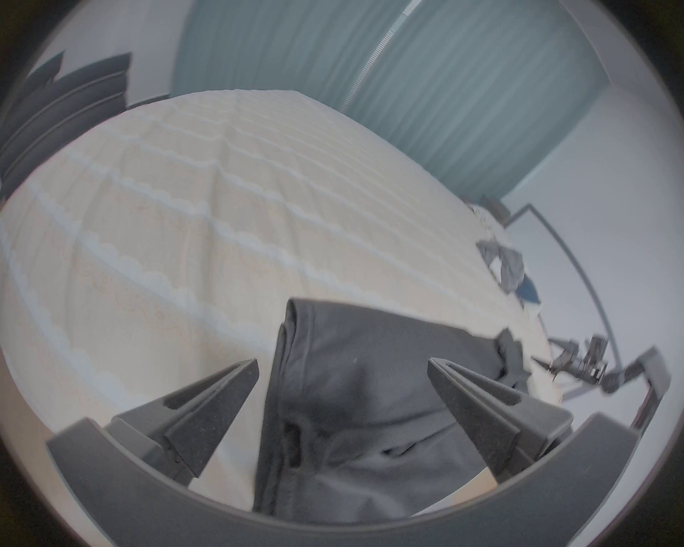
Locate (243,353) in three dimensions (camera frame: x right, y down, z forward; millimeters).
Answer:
(-67, 55, 112)

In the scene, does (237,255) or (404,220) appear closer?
(237,255)

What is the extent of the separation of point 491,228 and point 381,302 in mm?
1417

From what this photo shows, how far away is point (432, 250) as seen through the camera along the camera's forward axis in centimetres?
36.5

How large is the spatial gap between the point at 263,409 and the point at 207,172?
246mm

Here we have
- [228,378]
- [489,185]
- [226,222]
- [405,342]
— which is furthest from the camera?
[489,185]

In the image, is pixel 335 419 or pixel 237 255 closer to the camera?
pixel 335 419

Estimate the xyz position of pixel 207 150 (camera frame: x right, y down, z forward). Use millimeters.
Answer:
(-187, -173, 194)

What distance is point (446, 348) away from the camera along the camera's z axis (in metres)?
0.208

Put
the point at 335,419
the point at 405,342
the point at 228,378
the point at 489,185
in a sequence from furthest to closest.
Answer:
the point at 489,185
the point at 405,342
the point at 335,419
the point at 228,378

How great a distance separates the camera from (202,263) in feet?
0.413

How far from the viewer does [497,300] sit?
468 millimetres

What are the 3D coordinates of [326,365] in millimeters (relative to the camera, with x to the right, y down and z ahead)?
(-11, 70, 131)

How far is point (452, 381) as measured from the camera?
67mm

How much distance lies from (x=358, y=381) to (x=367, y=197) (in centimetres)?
31.4

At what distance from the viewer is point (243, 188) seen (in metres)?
0.191

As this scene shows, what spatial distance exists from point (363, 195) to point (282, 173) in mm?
156

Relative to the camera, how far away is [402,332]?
0.612 feet

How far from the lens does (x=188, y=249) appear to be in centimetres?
12.4

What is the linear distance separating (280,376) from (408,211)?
42.0 cm

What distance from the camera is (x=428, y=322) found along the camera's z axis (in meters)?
0.224

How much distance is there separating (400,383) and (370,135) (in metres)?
1.076

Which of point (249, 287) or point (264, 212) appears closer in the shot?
point (249, 287)
